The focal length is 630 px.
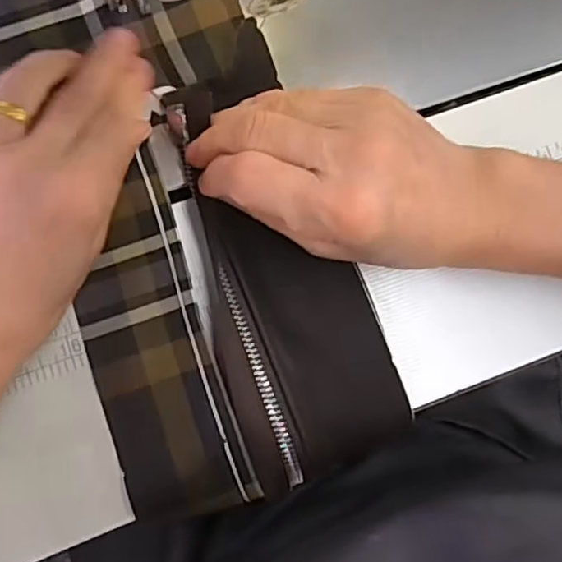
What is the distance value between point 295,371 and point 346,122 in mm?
110

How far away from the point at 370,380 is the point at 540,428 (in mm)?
224

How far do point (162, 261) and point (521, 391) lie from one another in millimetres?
296

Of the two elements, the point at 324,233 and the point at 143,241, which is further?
the point at 143,241

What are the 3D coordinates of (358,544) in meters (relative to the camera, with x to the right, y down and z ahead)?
(0.028, 0.098, 0.254)

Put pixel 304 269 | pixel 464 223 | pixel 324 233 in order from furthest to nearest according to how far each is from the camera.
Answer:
pixel 304 269
pixel 464 223
pixel 324 233

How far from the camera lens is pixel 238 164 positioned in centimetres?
21.8

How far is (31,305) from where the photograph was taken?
0.737ft

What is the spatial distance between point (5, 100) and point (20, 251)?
5.9 cm

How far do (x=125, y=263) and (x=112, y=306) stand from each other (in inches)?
0.74

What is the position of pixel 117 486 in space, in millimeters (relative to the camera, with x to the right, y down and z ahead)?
(-68, 84, 269)

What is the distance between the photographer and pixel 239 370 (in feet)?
0.88

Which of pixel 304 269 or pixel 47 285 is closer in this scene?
pixel 47 285

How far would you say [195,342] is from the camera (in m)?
0.27

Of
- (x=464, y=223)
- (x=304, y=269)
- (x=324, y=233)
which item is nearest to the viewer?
(x=324, y=233)

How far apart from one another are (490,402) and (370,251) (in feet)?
0.88

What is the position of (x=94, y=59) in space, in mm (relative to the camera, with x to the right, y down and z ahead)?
(-78, -93, 253)

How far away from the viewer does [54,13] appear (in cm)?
26.2

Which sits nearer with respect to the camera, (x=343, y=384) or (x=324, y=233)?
(x=324, y=233)

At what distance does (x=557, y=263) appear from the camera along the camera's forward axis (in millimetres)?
260

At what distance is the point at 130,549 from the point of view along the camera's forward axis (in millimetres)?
432

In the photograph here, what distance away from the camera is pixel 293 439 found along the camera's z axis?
10.86 inches

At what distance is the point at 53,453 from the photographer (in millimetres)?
267
